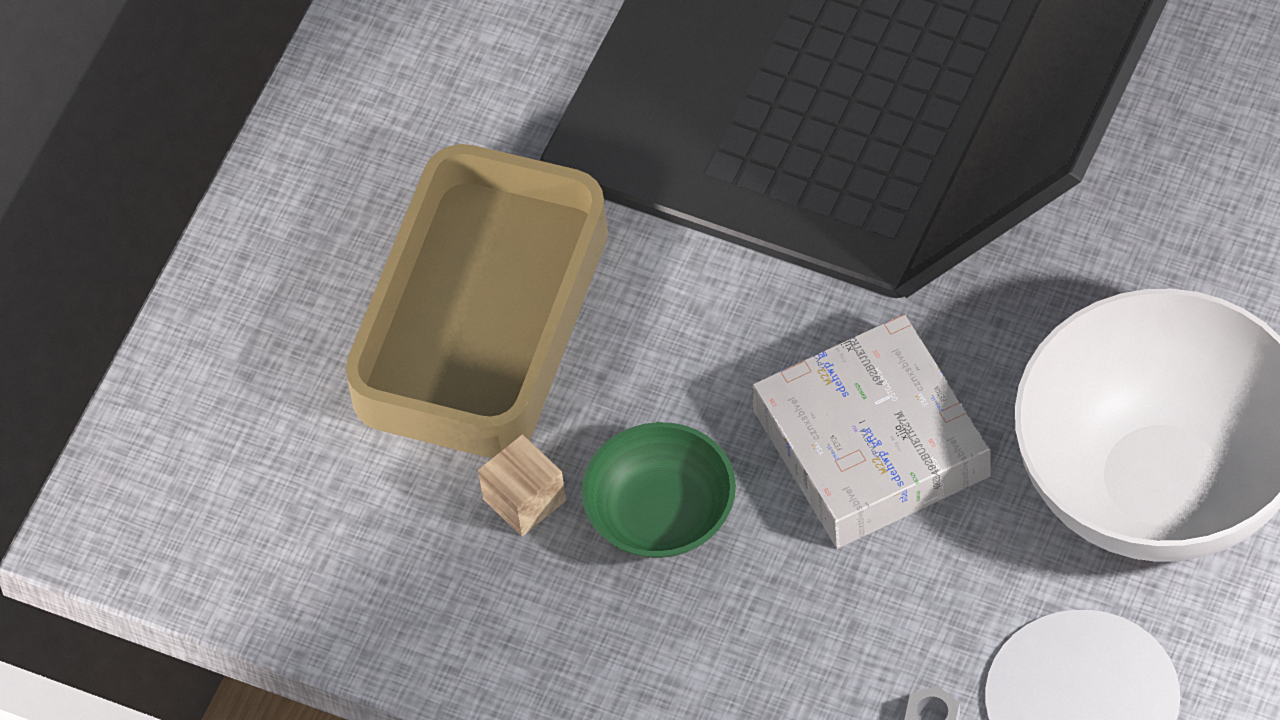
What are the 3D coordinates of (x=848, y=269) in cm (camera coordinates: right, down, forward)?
(11.1, -4.8, 281.4)

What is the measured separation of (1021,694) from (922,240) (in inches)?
10.69

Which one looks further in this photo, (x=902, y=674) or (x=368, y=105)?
(x=368, y=105)

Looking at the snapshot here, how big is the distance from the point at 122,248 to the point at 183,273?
291 millimetres

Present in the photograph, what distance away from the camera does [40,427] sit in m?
3.105

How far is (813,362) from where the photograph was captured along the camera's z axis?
2.765 m

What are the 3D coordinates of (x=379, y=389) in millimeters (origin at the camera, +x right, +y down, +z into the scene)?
(-139, 16, 2804)

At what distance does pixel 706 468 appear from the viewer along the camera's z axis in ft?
9.047

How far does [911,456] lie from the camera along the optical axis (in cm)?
273.2

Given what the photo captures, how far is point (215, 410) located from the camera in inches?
110.54

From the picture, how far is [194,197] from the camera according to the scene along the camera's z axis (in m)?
3.225

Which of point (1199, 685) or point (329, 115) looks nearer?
point (1199, 685)

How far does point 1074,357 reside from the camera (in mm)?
2745

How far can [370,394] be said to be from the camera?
2769 millimetres

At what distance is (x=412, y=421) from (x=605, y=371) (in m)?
0.109

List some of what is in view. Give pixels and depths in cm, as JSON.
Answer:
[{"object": "box", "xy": [871, 430], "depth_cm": 274.1}, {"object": "block", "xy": [522, 485], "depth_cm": 273.6}]

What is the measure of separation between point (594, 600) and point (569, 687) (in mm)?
52
